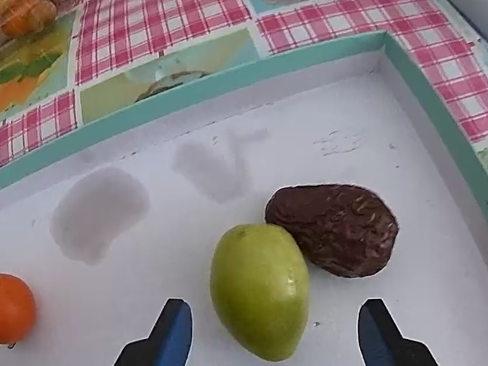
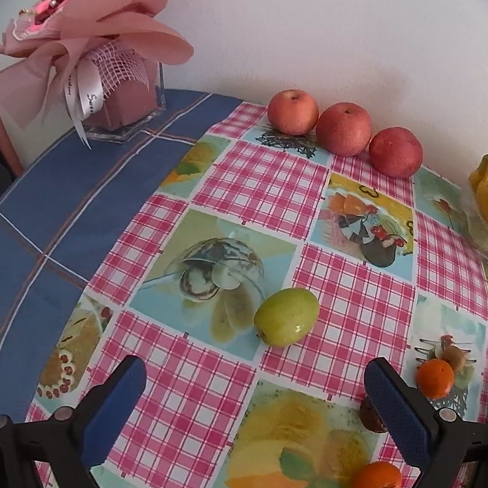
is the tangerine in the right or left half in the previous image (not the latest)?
left
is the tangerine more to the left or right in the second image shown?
right
